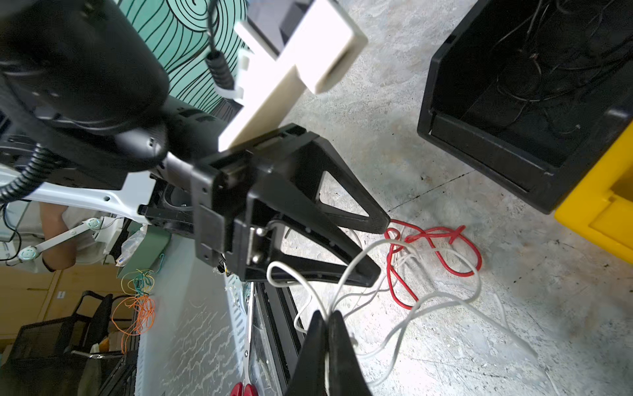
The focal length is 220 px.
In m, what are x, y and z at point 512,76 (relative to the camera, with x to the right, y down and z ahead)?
(0.174, -0.104, 0.208)

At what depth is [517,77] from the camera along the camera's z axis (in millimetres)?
205

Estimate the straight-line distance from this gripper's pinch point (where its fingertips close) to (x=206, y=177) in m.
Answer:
0.080

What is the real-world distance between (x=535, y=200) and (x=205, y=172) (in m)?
0.201

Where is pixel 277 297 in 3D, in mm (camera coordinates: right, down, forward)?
(-67, 134, 311)

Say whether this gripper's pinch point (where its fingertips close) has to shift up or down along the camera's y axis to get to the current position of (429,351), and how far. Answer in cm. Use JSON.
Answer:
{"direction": "down", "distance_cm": 7.2}

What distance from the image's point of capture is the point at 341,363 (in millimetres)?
66

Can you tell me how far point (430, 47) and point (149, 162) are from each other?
32.1cm

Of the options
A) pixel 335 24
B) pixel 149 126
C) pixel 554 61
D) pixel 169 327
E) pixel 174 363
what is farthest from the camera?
pixel 169 327

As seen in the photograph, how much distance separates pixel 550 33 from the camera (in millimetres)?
199

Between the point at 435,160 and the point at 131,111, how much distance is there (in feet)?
0.809

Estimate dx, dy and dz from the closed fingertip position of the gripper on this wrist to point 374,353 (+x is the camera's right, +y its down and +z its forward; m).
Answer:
(0.047, 0.091, 0.117)

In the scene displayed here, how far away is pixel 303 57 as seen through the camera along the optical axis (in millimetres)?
96

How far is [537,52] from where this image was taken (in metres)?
0.201

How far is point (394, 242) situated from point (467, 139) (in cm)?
10.0

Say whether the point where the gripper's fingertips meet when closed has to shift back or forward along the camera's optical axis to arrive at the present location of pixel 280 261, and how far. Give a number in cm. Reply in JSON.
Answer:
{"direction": "forward", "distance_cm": 4.2}

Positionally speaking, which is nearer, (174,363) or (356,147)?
(356,147)

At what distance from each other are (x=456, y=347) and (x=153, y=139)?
25.9 centimetres

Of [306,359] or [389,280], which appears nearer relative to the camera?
[306,359]

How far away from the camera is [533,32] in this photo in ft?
0.660

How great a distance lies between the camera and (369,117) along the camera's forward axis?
1.015 ft

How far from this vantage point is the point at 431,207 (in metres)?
0.221

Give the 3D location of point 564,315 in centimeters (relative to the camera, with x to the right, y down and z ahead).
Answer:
(15.8, 7.5, 14.7)

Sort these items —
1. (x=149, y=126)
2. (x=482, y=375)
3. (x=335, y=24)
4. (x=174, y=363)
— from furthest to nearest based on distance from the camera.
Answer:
(x=174, y=363)
(x=482, y=375)
(x=149, y=126)
(x=335, y=24)

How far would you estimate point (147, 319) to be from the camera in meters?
0.567

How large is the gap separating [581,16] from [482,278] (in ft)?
0.739

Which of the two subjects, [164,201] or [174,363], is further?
[174,363]
